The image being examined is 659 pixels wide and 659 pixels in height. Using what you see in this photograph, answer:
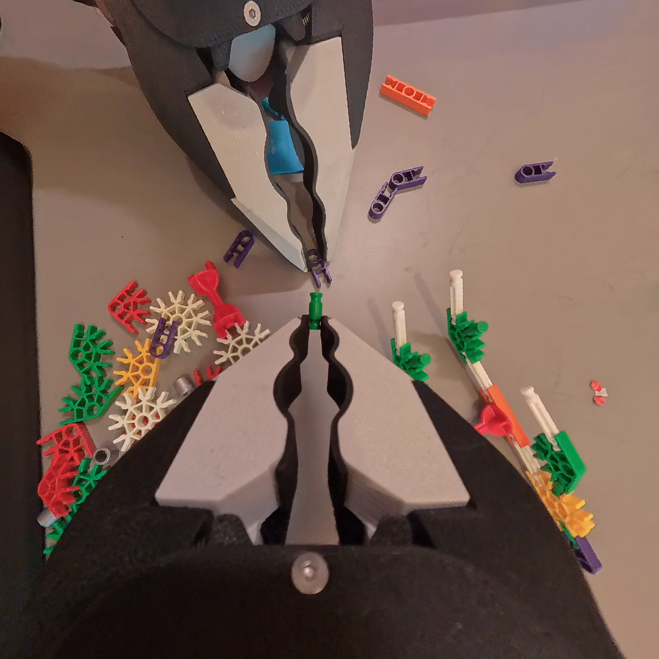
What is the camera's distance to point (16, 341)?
0.174m

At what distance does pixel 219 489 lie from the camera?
0.062 m

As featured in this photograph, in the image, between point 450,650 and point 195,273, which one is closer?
point 450,650

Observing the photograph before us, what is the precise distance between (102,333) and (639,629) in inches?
13.87

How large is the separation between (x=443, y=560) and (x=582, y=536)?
19.0 centimetres

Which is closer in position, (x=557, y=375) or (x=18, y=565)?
(x=18, y=565)

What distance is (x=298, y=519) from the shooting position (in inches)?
6.95

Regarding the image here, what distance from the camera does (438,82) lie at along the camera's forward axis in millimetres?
245

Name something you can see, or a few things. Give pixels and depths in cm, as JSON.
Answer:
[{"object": "single purple clip", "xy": [534, 171], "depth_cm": 23.3}, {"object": "orange block", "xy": [407, 94], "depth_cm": 24.0}, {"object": "grey desk", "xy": [511, 236], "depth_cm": 22.4}, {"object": "short green rod", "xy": [315, 309], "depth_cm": 14.8}]

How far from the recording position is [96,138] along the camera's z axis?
8.48 inches

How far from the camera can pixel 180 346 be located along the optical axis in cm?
18.8

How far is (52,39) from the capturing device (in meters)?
0.228

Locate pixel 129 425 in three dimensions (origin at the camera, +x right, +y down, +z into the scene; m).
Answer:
(-0.112, 0.054, 0.170)

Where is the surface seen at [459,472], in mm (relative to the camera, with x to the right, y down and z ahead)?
(28, 31, 69)

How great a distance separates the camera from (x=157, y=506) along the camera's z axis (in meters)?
0.058

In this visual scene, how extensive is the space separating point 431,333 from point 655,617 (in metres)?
0.201

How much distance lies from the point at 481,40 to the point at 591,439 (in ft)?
0.936

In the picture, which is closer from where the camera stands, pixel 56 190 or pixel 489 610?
pixel 489 610
